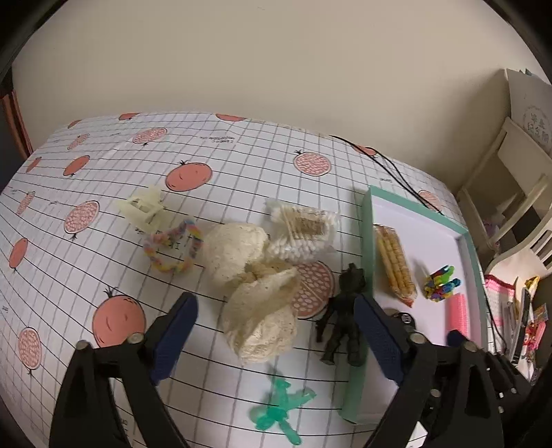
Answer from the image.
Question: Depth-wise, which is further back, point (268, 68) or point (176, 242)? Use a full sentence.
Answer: Of point (268, 68) and point (176, 242), the one farther from the camera is point (268, 68).

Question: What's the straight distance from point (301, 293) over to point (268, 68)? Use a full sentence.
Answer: The distance of point (301, 293) from point (268, 68) is about 0.418m.

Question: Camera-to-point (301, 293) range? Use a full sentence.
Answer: The depth of point (301, 293) is 0.205m.

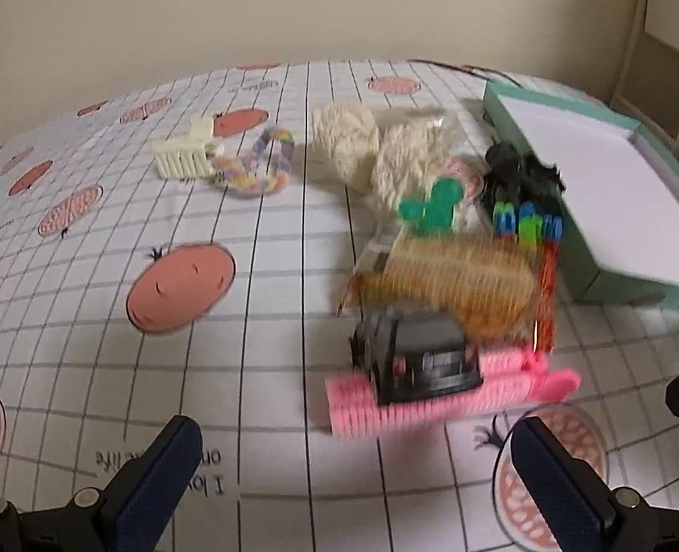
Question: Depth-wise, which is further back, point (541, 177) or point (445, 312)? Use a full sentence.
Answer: Of point (541, 177) and point (445, 312), the one farther from the camera is point (541, 177).

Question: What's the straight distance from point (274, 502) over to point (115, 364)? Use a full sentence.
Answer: The distance of point (274, 502) from point (115, 364) is about 0.110m.

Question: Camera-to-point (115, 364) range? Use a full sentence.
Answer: The depth of point (115, 364) is 0.162m.

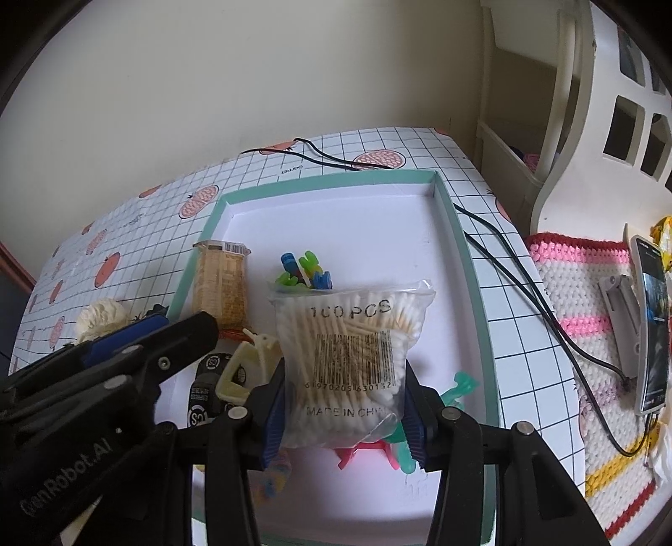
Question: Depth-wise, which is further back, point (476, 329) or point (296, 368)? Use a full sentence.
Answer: Of point (476, 329) and point (296, 368), the one farther from the camera is point (476, 329).

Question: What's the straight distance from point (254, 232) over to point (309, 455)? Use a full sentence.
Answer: The distance of point (254, 232) from point (309, 455) is about 0.208m.

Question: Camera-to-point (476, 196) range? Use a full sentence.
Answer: The depth of point (476, 196) is 0.239m.

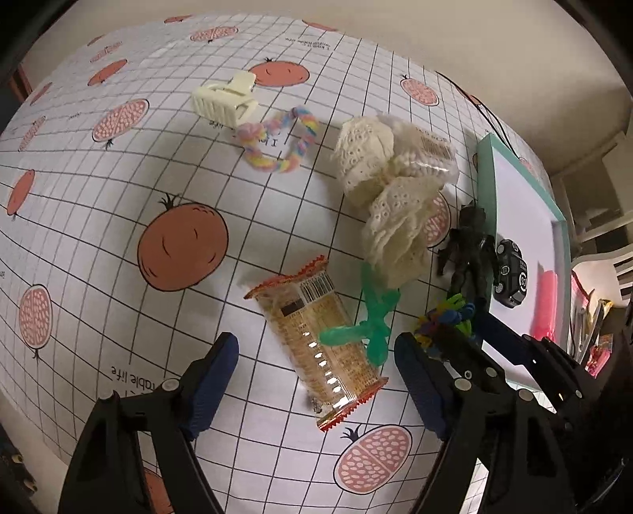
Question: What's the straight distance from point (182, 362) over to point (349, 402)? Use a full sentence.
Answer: The distance of point (182, 362) from point (349, 402) is about 0.108m.

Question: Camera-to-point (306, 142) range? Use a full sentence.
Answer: The depth of point (306, 142) is 0.164m.

